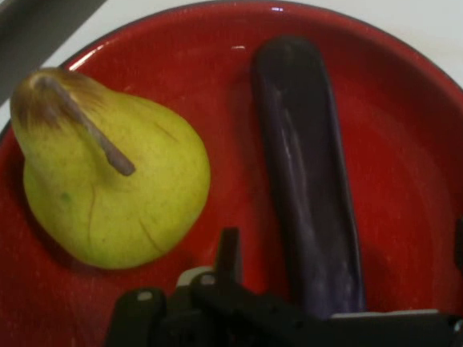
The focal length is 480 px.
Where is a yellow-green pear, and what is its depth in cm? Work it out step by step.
Pixel: (108, 179)
Edges: (18, 143), (200, 214)
Size in pixels = sqrt((200 - 18)^2 + (214 - 143)^2) = 195 px
True size: about 7.4 cm
Depth = focal length * true size / size in pixels = 480 * 7.4 / 195 = 18.2 cm
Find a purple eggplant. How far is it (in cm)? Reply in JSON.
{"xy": [309, 195], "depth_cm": 21.4}
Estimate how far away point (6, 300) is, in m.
0.204
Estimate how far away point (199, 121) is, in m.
0.265
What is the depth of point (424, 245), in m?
0.238
